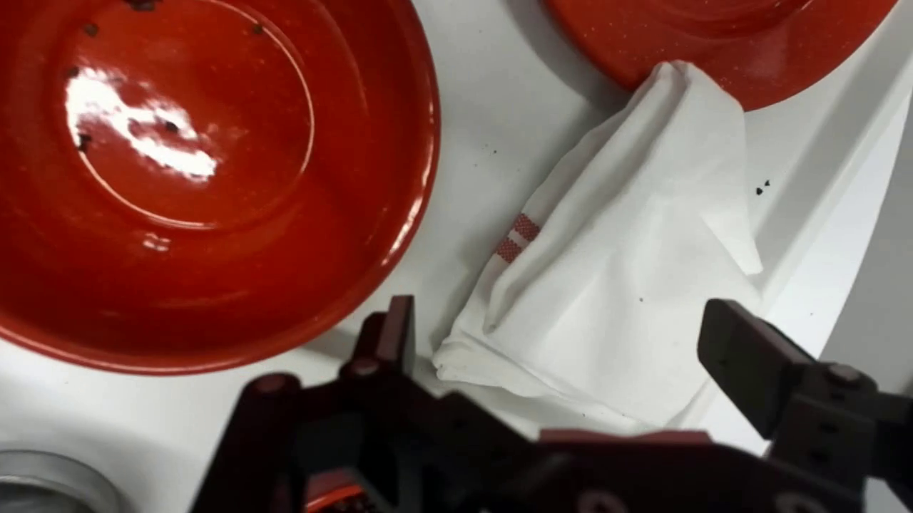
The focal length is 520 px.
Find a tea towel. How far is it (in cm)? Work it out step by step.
Location: (628, 286)
Opposite edges: (544, 397), (742, 108)
Size in pixels = √((742 - 544)² + (397 - 108)²) = 350 px
Physical size ≈ 17.4 cm
Depth = focal length × physical size / size in pixels = 520 × 17.4 / 350 = 25.9 cm
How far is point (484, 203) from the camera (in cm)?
25.9
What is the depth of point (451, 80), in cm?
23.7
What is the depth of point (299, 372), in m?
0.237
